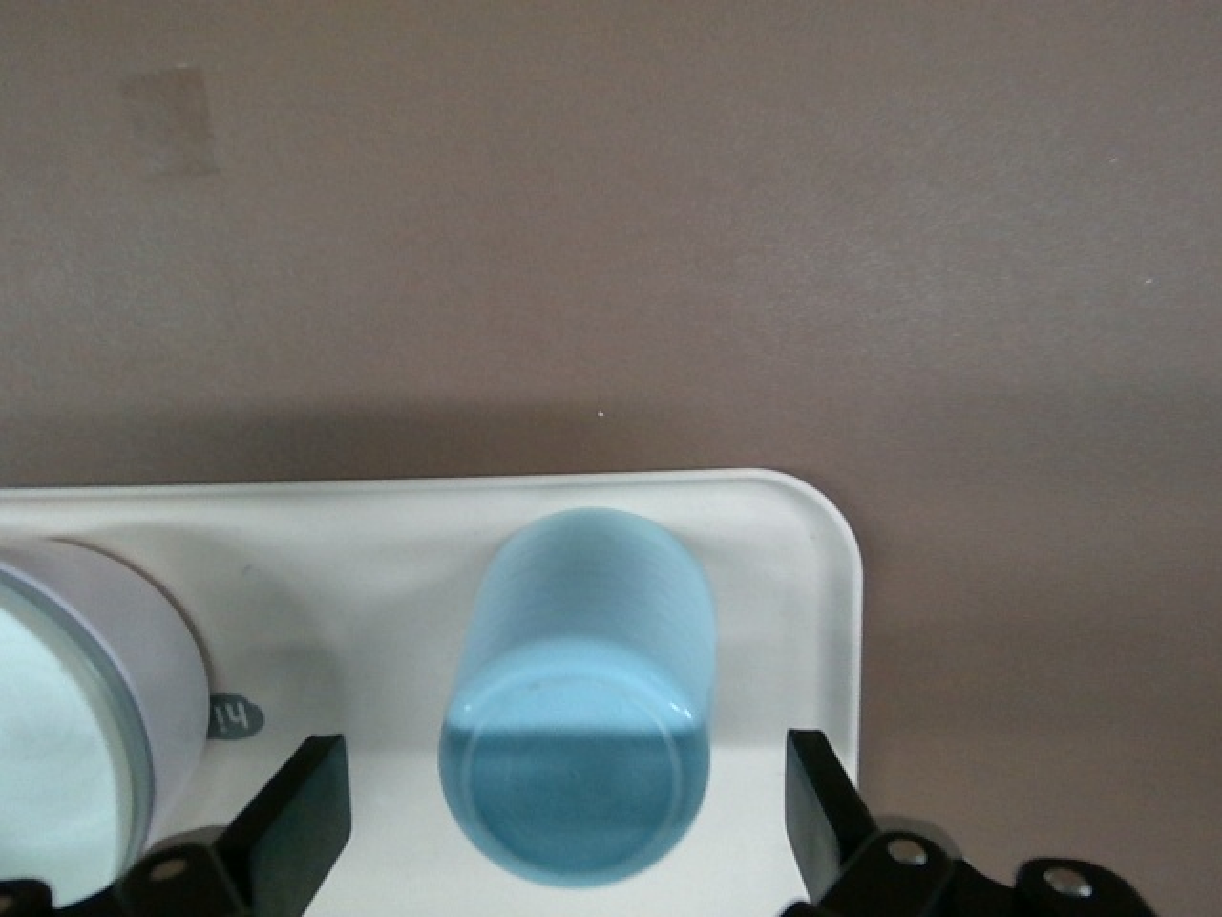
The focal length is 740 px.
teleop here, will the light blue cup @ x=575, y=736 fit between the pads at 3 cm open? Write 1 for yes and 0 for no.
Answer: 0
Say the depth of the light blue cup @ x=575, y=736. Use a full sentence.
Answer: The z-distance from the camera to the light blue cup @ x=575, y=736 is 6 in.
